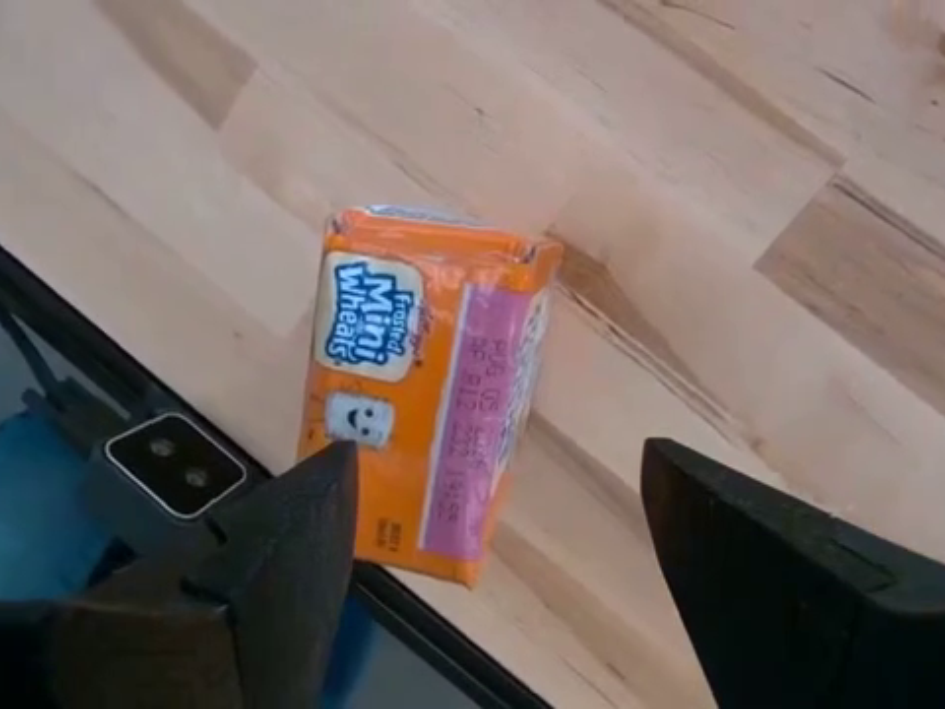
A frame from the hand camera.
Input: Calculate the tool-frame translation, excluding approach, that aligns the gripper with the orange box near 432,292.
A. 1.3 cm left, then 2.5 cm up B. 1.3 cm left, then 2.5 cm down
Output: A
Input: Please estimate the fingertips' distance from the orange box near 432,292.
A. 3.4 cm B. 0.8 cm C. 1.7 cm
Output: A
